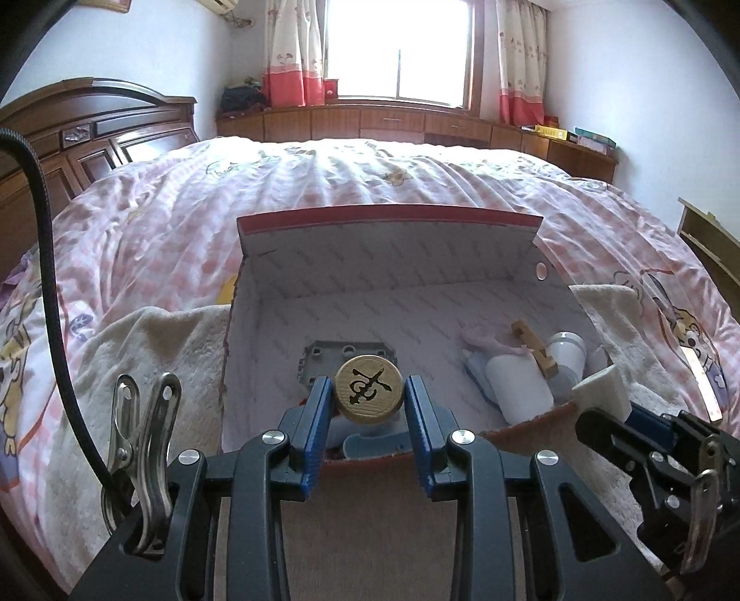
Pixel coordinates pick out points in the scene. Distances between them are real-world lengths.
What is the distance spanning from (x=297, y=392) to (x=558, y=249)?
15.47 inches

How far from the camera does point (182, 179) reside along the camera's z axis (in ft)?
1.765

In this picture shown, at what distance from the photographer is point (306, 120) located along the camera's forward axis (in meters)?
1.826

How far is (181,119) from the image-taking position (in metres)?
1.134

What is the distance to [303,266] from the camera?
0.238 m

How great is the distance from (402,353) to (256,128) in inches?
92.04

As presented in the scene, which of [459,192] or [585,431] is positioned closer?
[585,431]

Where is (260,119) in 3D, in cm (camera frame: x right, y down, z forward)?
(-86.8, -150.2, 175.0)

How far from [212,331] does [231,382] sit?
9.7cm

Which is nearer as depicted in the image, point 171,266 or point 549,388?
point 549,388

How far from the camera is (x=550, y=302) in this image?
242 mm

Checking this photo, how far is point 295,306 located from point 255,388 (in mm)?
87

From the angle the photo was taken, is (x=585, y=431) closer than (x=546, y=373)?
Yes

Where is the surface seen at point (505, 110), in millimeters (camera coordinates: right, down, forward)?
(1293, -1912, 1993)

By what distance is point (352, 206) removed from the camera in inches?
8.01

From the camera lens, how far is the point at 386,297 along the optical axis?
0.878 ft

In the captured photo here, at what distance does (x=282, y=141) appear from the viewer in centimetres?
189.3

